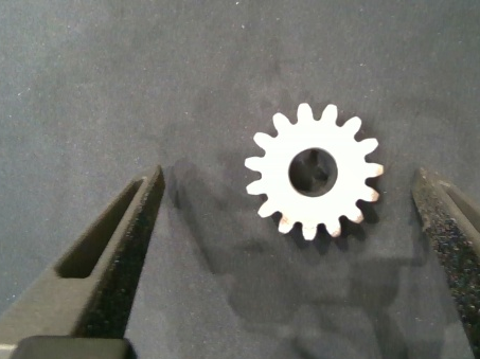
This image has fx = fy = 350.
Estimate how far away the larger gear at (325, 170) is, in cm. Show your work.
Physical span ≈ 3.8 cm
Opposite edges: (262, 175), (380, 166)
Span in pixels = √((380 − 262)² + (175 − 166)²) = 118 px
Depth = focal length × physical span / span in pixels = 350 × 3.8 / 118 = 11.3 cm
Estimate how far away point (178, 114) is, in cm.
13.1
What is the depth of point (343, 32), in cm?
12.4
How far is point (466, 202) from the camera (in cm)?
10.1
